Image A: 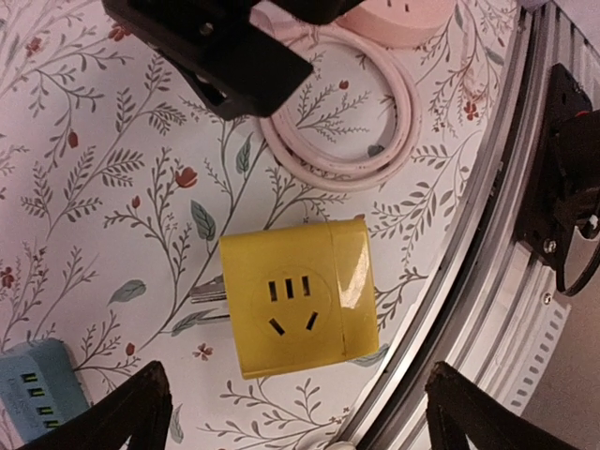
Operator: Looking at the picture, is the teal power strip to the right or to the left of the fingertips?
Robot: left
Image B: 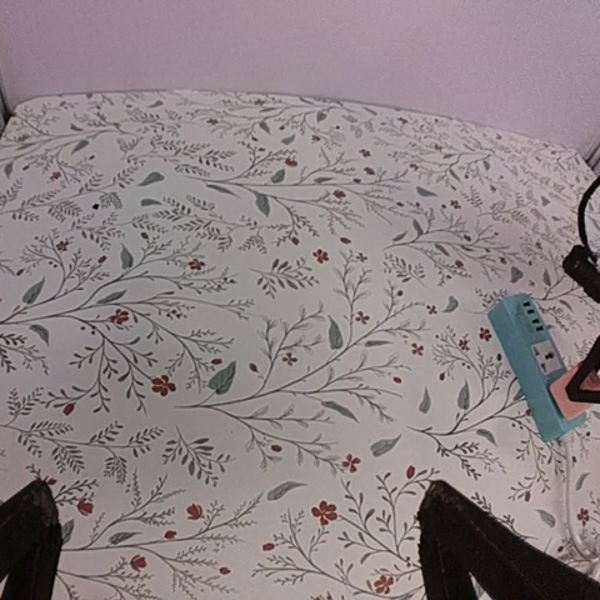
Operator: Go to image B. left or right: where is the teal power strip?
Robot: right
